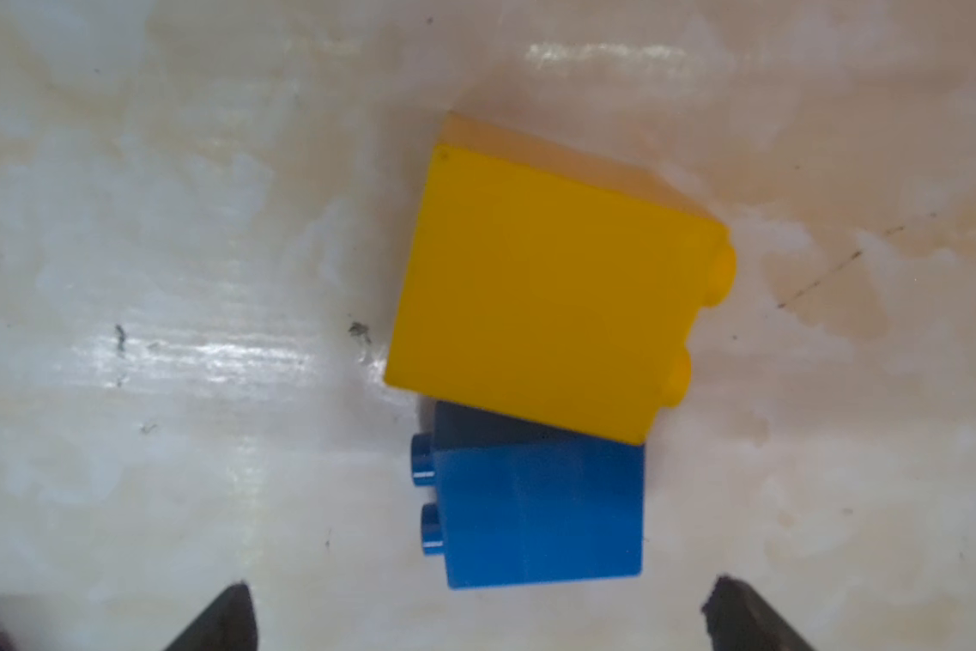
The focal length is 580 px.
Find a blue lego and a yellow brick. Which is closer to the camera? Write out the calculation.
Blue lego: pixel (535, 514), depth ≈ 10.7 cm
Yellow brick: pixel (569, 264), depth ≈ 7.3 cm
Comparison: 7.3 < 10.7
Closer to the camera: yellow brick
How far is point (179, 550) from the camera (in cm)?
12.8
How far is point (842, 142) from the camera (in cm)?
10.0
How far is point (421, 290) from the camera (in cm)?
7.4
